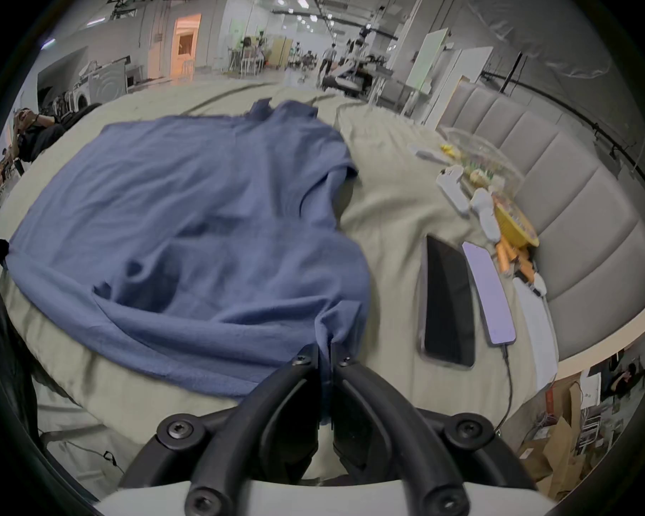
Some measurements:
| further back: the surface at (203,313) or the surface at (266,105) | the surface at (266,105) |
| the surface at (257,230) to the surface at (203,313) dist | 9.0 centimeters |
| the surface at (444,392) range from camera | 13.4 centimeters |
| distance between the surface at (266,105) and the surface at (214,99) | 23.4 centimeters |
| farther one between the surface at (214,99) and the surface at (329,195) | the surface at (214,99) |
